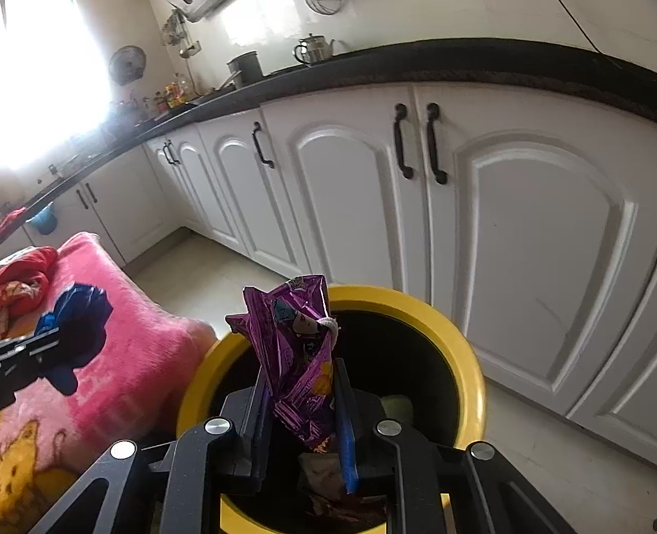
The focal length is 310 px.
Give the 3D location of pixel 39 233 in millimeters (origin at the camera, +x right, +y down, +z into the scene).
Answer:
(-1538, -227, 1122)

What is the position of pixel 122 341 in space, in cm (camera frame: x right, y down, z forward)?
(-23.0, 8.1, 28.5)

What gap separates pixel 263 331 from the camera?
0.105 metres

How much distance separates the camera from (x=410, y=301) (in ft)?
1.012

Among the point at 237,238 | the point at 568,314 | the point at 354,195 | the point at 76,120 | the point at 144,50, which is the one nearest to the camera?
the point at 568,314

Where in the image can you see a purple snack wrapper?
(299, 358)

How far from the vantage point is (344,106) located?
0.507 metres

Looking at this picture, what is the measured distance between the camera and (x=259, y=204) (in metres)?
0.945

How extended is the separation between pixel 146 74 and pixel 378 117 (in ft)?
7.219

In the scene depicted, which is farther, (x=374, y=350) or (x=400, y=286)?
(x=400, y=286)

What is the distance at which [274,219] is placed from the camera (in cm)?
93.5

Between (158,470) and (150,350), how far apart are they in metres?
0.252

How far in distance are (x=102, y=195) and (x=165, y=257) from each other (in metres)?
0.561

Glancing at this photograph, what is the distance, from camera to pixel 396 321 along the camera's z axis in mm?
317

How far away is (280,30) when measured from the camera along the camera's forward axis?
1.092m

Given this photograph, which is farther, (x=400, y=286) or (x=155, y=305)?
(x=400, y=286)

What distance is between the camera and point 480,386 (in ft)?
0.698

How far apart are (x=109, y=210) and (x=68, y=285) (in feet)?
4.181
